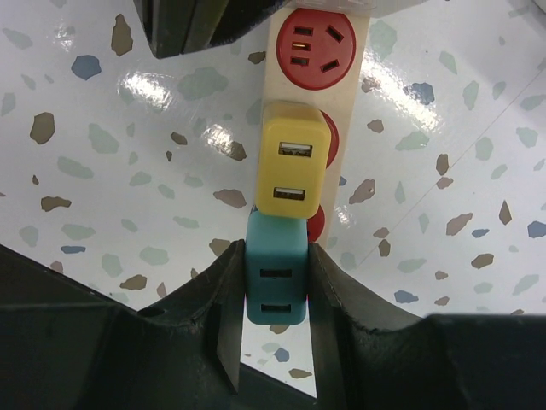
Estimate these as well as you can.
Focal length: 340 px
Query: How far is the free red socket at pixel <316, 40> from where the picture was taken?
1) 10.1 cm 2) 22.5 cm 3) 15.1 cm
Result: 3
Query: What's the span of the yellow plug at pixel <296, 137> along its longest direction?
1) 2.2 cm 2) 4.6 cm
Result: 2
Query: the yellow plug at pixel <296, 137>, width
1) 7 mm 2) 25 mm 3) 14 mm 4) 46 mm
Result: 2
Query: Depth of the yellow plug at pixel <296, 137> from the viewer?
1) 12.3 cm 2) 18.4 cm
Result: 1
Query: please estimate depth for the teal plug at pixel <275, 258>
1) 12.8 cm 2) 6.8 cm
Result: 1
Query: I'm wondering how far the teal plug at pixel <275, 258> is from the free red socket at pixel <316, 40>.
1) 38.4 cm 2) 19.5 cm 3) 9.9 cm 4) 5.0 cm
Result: 3
